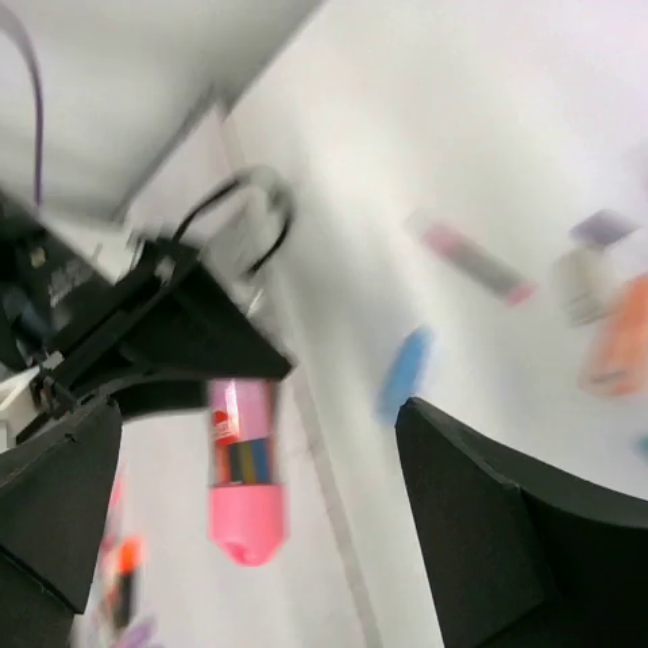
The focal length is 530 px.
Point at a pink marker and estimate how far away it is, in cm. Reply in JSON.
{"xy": [246, 506], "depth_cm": 28.5}
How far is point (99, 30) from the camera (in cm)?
70.1
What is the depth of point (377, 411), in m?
0.511
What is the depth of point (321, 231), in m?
0.608
